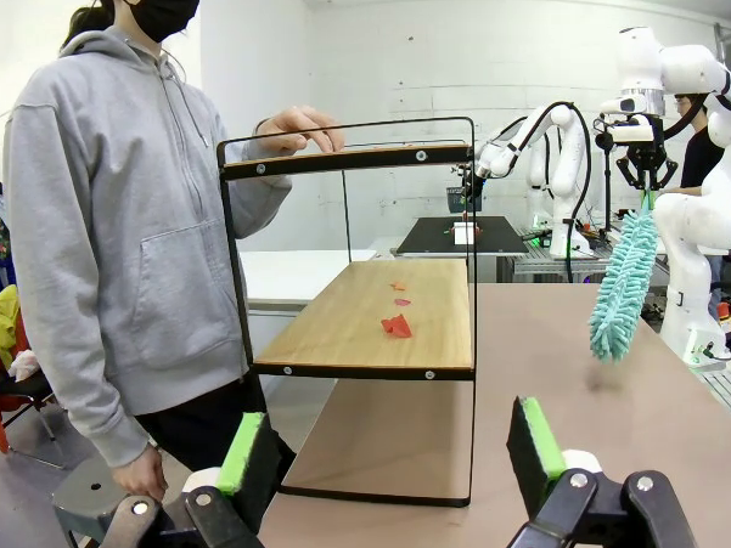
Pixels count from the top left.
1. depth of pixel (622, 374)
Estimated at 61.0 centimeters.
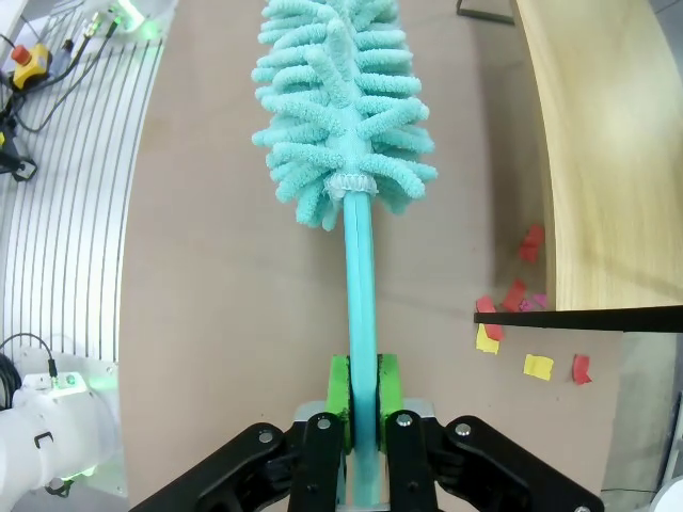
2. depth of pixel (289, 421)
Estimated at 37.4 centimeters.
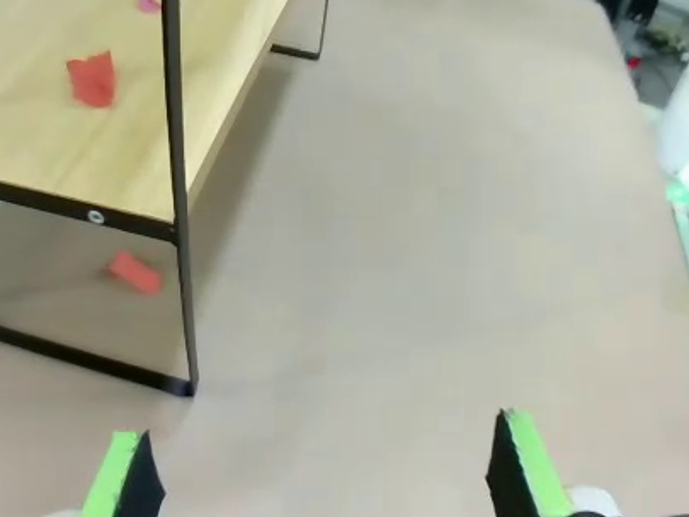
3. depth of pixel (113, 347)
Estimated at 37.8 centimeters.
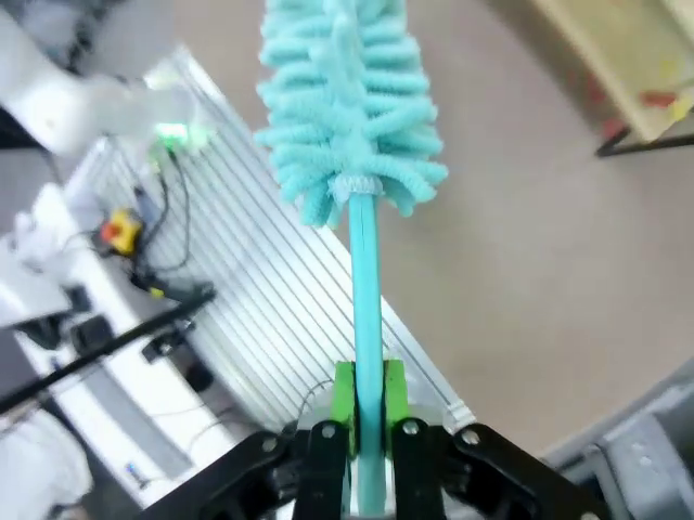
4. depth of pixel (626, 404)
Estimated at 53.3 centimeters.
